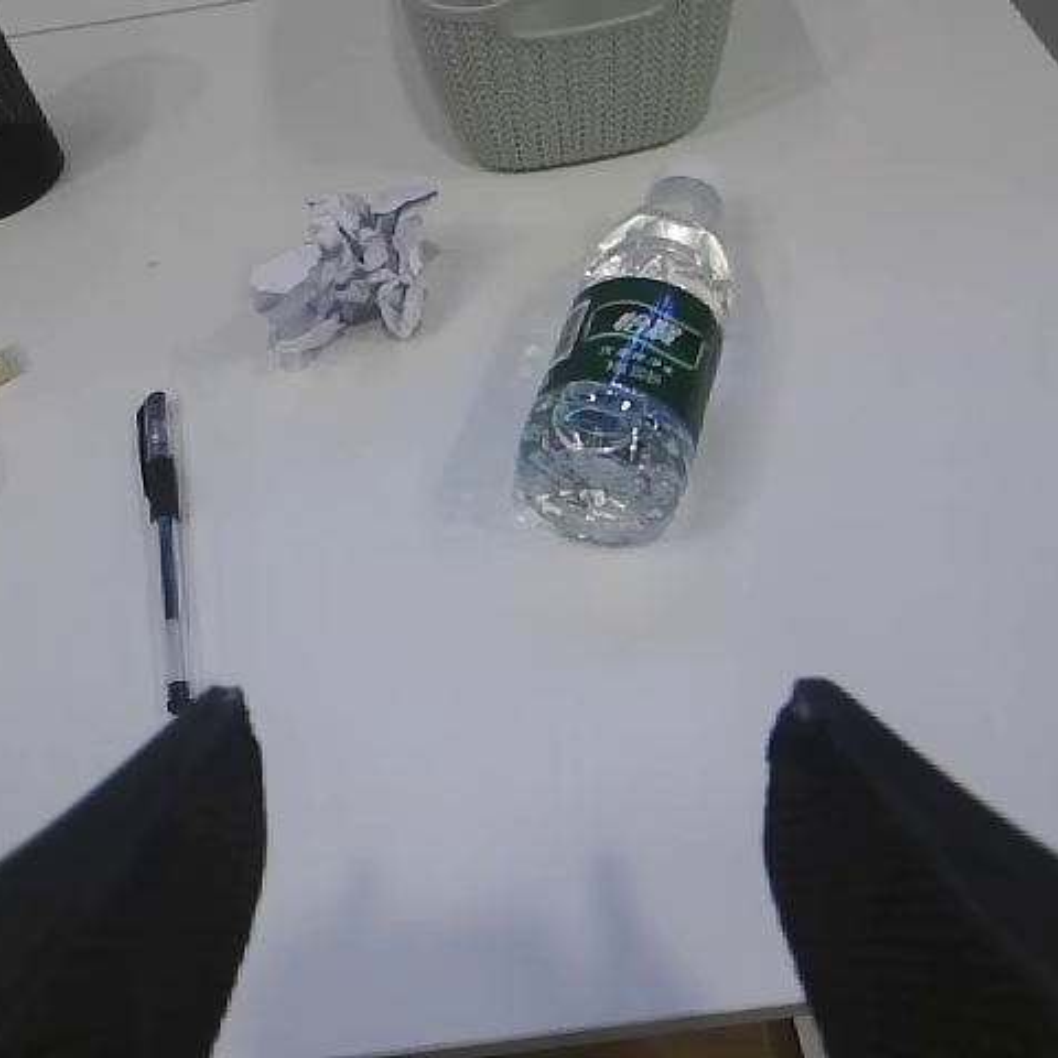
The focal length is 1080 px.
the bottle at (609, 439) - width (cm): 5.6
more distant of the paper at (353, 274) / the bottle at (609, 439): paper
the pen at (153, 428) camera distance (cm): 44.9
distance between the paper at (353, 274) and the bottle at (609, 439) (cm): 15.1
